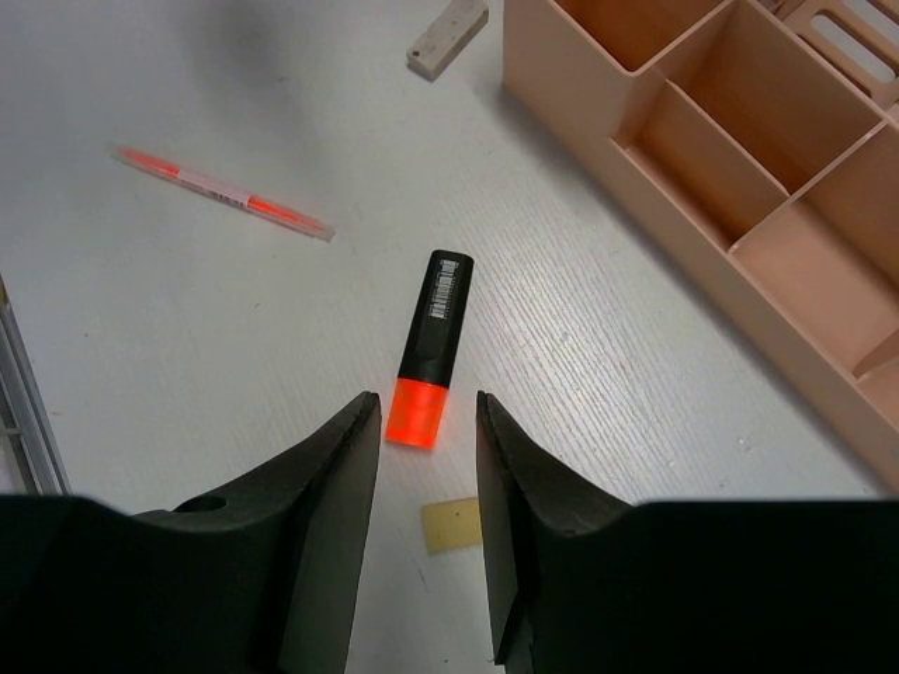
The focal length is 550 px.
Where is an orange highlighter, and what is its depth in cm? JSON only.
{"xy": [431, 344], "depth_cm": 28.4}
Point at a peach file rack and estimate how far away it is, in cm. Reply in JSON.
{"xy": [738, 77], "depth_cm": 25.7}
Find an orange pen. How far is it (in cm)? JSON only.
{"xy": [151, 164], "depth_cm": 32.8}
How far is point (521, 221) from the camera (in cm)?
30.9
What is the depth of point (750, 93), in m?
0.26
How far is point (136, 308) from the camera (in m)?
0.32
